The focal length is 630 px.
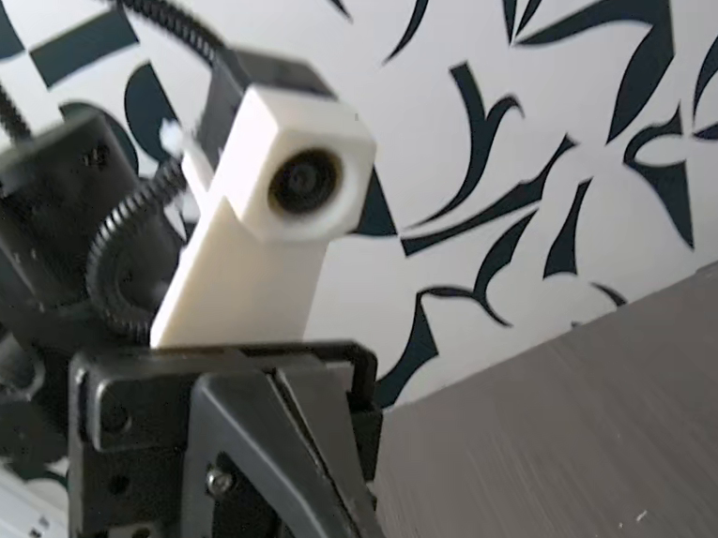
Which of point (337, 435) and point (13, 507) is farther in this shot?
point (13, 507)

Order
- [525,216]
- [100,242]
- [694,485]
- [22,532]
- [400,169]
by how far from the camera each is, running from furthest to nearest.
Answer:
1. [525,216]
2. [400,169]
3. [694,485]
4. [22,532]
5. [100,242]

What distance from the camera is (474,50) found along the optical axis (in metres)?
0.660

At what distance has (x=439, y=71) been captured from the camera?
26.02 inches

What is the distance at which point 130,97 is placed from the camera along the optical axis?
0.612 metres

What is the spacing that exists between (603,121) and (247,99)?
63.3 cm

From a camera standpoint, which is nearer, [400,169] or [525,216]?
[400,169]

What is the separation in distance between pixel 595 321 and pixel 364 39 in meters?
0.378

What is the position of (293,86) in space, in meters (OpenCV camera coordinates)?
(-0.018, -0.043, 0.169)

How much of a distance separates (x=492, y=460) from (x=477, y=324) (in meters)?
0.211

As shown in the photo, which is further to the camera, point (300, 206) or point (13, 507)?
point (13, 507)

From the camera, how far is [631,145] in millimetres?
729

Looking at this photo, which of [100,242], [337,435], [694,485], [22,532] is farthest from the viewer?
[694,485]

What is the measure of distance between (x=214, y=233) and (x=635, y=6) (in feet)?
2.080

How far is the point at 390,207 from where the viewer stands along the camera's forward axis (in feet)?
2.317

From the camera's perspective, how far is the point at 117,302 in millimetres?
216

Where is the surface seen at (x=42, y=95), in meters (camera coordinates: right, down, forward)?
(-0.298, -0.150, 0.599)

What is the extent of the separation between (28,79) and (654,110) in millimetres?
637

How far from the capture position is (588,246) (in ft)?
2.521

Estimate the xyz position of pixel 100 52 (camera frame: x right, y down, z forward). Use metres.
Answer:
(-0.240, -0.184, 0.595)

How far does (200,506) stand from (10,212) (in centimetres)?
12.1

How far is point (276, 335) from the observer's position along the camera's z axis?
0.203 m

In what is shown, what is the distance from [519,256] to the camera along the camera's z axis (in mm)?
757
